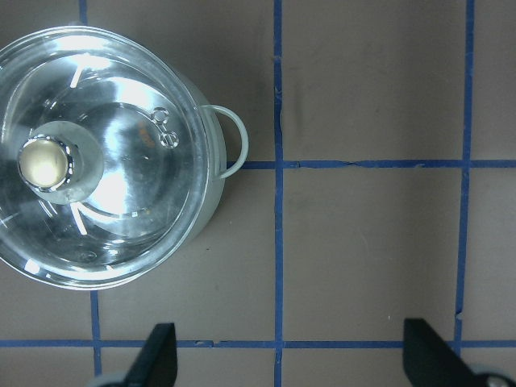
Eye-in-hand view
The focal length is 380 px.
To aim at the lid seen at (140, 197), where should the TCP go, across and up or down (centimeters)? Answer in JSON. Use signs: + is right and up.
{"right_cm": -14.5, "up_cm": 2.4}
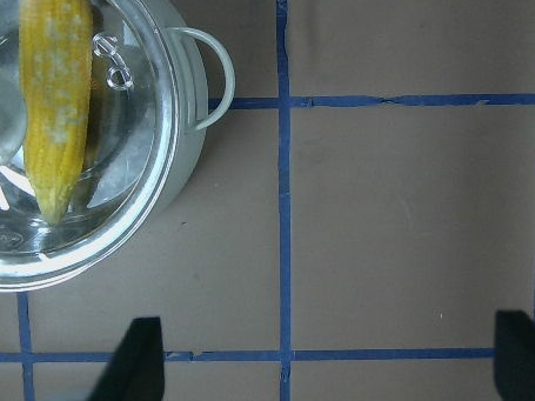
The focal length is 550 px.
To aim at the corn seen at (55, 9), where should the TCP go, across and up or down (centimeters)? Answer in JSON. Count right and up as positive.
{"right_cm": -17.5, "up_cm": 11.6}
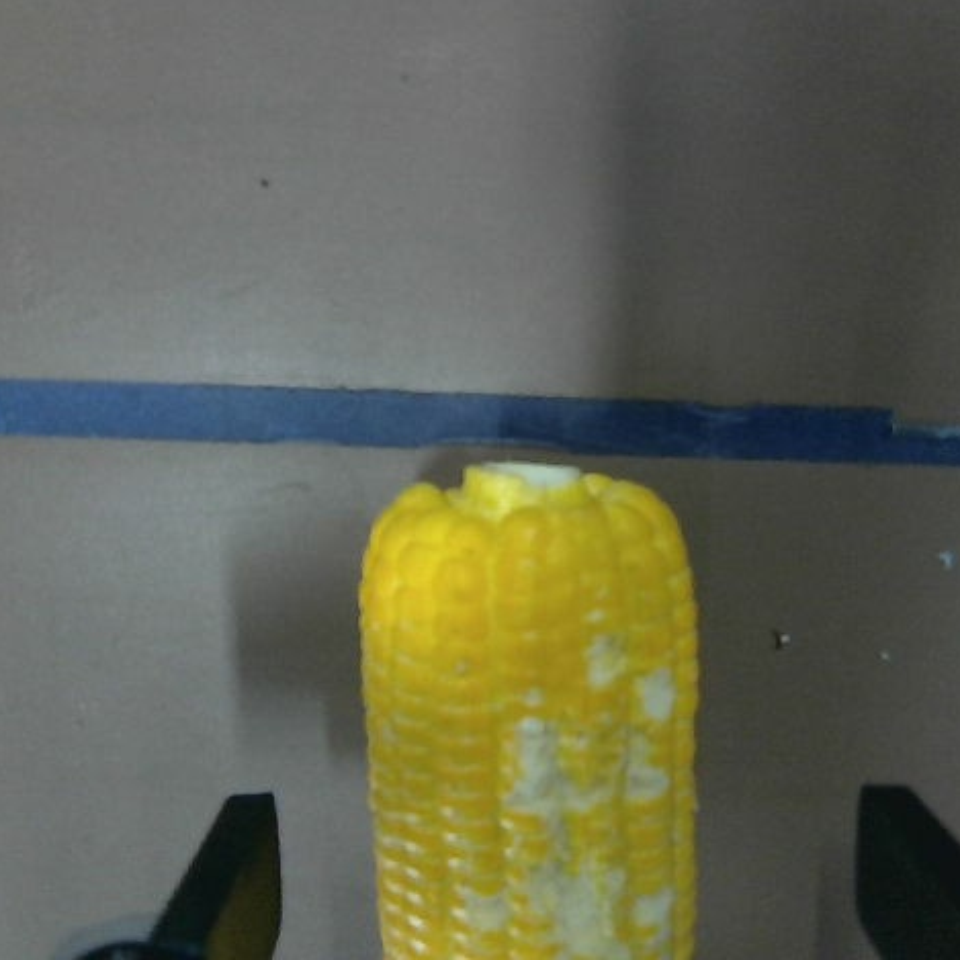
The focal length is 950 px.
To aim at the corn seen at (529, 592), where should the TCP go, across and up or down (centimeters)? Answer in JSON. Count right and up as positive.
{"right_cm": -0.7, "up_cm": 4.5}
